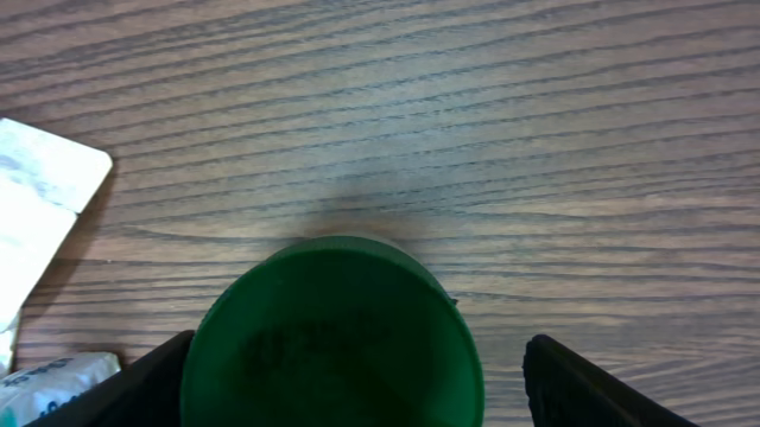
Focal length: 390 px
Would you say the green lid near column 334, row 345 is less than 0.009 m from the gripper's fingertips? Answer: no
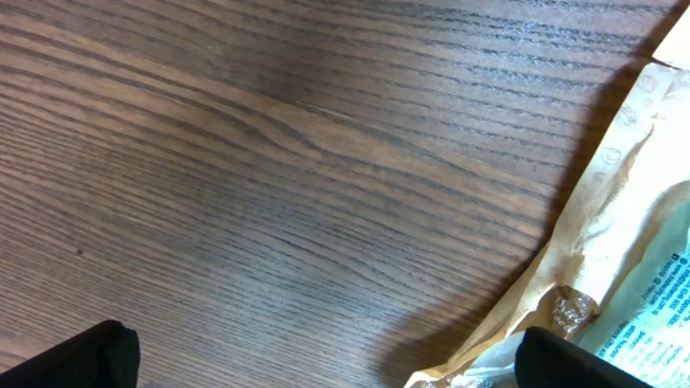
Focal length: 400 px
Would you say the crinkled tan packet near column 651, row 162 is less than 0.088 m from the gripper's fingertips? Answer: no
